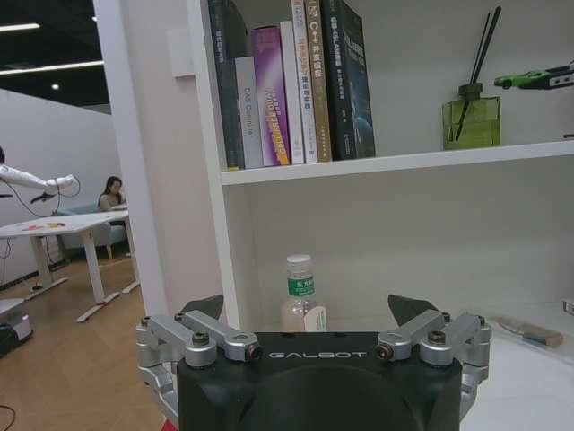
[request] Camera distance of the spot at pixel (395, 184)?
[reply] About 71.4 centimetres
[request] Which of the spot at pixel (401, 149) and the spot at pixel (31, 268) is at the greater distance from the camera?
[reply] The spot at pixel (31, 268)
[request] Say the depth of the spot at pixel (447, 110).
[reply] About 66.3 centimetres
